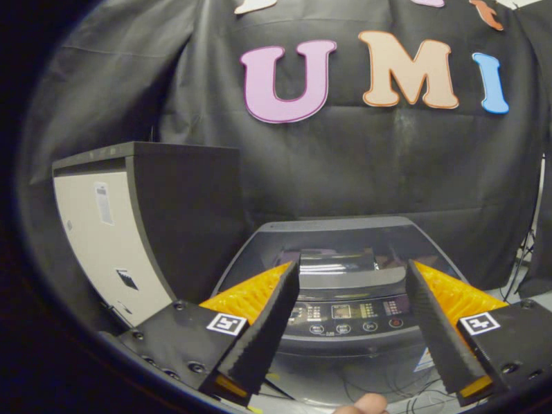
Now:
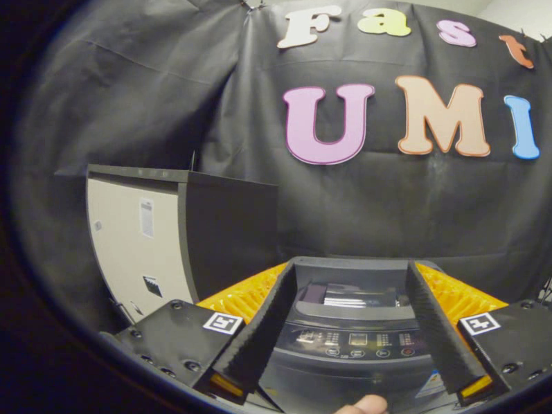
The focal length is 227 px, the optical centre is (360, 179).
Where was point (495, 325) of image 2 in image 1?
on the gripper
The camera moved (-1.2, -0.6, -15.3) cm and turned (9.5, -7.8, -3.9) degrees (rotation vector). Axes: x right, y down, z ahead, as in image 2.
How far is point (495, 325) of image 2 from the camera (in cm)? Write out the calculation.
In image 1: it moves with the camera, so can't triangulate
Depth by eye ≈ 5.7 cm
